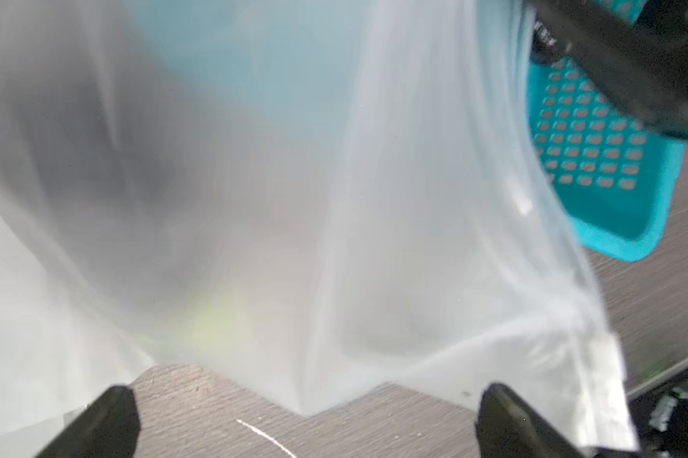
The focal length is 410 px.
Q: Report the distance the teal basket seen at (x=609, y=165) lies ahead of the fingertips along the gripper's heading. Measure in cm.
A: approx. 21.0cm
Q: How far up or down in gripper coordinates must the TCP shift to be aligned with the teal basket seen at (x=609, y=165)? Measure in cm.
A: down by 3.9cm
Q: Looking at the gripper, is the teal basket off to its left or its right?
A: right
